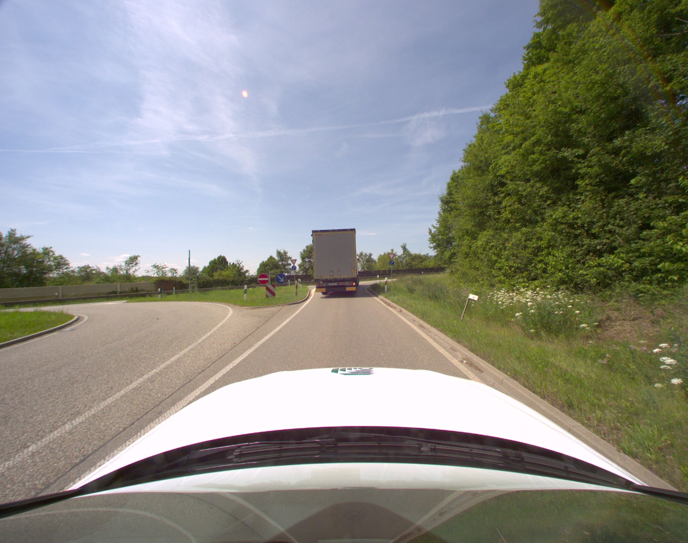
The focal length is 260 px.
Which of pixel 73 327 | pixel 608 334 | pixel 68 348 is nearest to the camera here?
pixel 608 334

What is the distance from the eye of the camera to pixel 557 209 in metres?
8.55

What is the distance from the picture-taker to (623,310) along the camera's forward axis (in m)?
5.84

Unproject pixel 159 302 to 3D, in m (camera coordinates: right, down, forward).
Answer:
(-15.16, 2.56, 20.59)

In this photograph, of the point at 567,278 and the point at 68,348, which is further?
the point at 567,278

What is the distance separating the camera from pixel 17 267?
34210mm

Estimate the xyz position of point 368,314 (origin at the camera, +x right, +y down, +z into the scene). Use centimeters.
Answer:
(70, 152, 897)

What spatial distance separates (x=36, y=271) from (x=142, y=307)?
31993mm

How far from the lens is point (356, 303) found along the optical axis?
1192 cm

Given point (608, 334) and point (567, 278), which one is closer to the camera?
point (608, 334)

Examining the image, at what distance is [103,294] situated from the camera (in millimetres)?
31990

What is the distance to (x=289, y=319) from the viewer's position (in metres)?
8.26

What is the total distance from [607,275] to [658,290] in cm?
118

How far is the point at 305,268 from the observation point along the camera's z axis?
60.9m

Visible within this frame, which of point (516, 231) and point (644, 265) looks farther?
point (516, 231)

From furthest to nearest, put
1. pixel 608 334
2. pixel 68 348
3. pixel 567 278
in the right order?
pixel 567 278, pixel 68 348, pixel 608 334

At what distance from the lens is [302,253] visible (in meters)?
59.8

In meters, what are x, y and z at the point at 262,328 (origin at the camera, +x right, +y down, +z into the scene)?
(-2.34, 1.57, 7.02)

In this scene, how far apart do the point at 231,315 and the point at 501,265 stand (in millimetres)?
11918

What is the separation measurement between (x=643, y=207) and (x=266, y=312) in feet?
38.4

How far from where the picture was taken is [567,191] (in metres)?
8.45

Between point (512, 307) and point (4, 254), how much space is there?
54784 mm

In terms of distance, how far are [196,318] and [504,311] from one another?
34.8 ft
